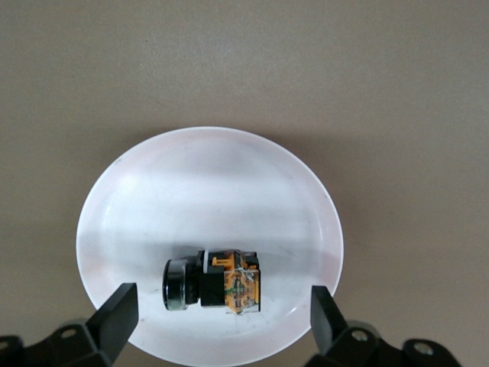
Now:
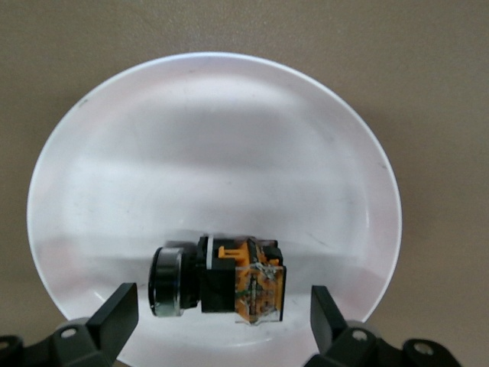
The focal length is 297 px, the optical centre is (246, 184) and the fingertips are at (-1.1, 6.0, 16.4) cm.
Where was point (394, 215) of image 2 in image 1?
[337, 231]
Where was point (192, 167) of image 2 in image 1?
[192, 200]
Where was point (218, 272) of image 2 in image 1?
[212, 275]
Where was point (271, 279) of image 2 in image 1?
[250, 279]
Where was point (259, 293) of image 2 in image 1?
[242, 290]
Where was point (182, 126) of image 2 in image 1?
[184, 172]
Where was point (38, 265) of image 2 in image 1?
[81, 271]
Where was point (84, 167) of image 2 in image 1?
[115, 203]
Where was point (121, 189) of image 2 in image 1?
[140, 217]
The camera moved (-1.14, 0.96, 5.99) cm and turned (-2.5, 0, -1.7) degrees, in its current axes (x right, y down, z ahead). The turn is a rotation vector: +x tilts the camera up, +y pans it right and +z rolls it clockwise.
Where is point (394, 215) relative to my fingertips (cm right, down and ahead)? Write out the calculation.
Same point in image 1: (337, 231)
Lens distortion: small
With the camera's turn undone = (337, 231) rotated by (2.5, 0, 1.7) degrees = (335, 220)
Shift in x = 335 - 394 = -59 px
Pixels from centre = 335 - 246 = 89 px
Depth = (focal length × move right - pixels from centre × move ahead) / shift = (297 × (-1.14) - 89 × 5.99) / (-59) = (-338.58 - 533.11) / (-59) = -871.69 / (-59) = 14.8 cm
Right of the camera = (x - centre x) × depth / focal length = (394 - 246) × 14.8 / 297 = 7.4 cm
Down from the camera = (y - centre y) × depth / focal length = (215 - 184) × 14.8 / 297 = 1.5 cm
Offset = (right, down, depth) - fingertips = (7.4, 1.5, 14.8) - (-1.1, 6.0, 16.4) = (8.5, -4.5, -1.6) cm
Would closing now pinch that exact spot? no
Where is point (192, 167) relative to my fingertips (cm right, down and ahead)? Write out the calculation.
Same point in image 1: (192, 200)
Lens distortion: small
With the camera's turn undone = (192, 200) rotated by (2.5, 0, 1.7) degrees = (192, 185)
Shift in y = 185 - 167 = 18 px
Pixels from centre = 185 - 184 = 1 px
Depth = (focal length × move down - pixels from centre × move ahead) / shift = (297 × 0.96 - 1 × 5.99) / 18 = (285.12 - 5.99) / 18 = 279.13 / 18 = 15.5 cm
Right of the camera = (x - centre x) × depth / focal length = (192 - 246) × 15.5 / 297 = -2.8 cm
Down from the camera = (y - centre y) × depth / focal length = (167 - 184) × 15.5 / 297 = -0.9 cm
Offset = (right, down, depth) - fingertips = (-2.8, -0.9, 15.5) - (-1.1, 6.0, 16.4) = (-1.7, -6.9, -0.9) cm
Would closing now pinch that exact spot? no
